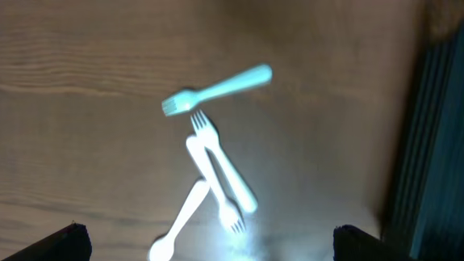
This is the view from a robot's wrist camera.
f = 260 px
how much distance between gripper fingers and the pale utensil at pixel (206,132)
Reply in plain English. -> Distance is 28.4 cm.
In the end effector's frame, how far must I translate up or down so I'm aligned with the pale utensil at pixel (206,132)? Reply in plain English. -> Move the gripper 7.5 cm down.
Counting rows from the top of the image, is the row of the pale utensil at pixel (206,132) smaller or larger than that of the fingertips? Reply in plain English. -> The row number is smaller for the pale utensil at pixel (206,132).
